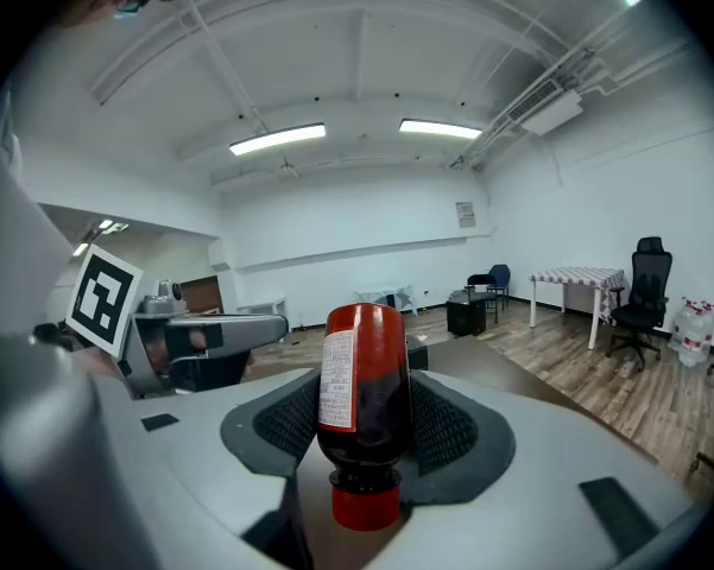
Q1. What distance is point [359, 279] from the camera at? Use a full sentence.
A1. Relative to the camera, point [359, 279] sits at a depth of 3.73 metres.

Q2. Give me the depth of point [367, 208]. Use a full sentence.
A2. The camera is separated from point [367, 208] by 3.52 metres.

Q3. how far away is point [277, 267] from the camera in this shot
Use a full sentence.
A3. The picture puts point [277, 267] at a depth of 3.68 metres.

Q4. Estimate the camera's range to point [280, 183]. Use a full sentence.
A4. From where the picture was taken, point [280, 183] is about 3.42 metres away.

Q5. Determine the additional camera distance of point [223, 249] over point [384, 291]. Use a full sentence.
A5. From the camera, point [223, 249] is more distant than point [384, 291] by 0.65 metres.

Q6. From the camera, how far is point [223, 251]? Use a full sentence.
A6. The estimated depth of point [223, 251] from the camera is 3.39 metres.

